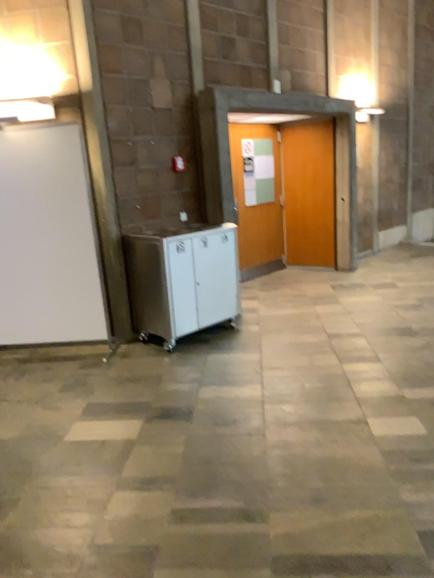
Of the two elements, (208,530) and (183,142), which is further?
(183,142)

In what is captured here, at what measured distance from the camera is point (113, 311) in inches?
172

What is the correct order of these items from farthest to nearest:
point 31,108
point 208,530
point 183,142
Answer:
point 183,142 > point 31,108 > point 208,530

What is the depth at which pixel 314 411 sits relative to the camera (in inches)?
118

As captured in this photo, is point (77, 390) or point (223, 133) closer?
point (77, 390)

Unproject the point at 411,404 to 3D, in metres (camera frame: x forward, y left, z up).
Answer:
(3.02, -1.22, -0.74)

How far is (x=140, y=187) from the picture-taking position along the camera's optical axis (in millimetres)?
4414

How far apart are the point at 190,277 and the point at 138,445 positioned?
1743 millimetres

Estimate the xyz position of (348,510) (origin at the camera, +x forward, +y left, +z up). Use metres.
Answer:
(2.13, -0.58, -0.99)

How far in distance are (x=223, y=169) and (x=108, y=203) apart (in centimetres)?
128

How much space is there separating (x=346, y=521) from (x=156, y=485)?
92 cm

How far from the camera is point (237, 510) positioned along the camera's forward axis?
2180mm

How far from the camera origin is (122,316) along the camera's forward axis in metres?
4.50

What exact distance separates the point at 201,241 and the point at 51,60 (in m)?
1.91

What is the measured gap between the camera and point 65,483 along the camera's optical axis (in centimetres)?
246

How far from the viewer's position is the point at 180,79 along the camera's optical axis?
462 cm

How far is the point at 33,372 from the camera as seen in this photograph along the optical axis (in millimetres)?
3941

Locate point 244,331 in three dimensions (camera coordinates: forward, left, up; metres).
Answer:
(4.56, -0.25, -0.43)

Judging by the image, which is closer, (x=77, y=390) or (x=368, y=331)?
(x=77, y=390)

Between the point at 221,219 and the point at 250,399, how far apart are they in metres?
2.26

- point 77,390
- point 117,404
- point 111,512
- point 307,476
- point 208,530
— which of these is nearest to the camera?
point 208,530

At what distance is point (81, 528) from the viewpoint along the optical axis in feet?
7.00

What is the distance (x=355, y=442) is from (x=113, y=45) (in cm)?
363
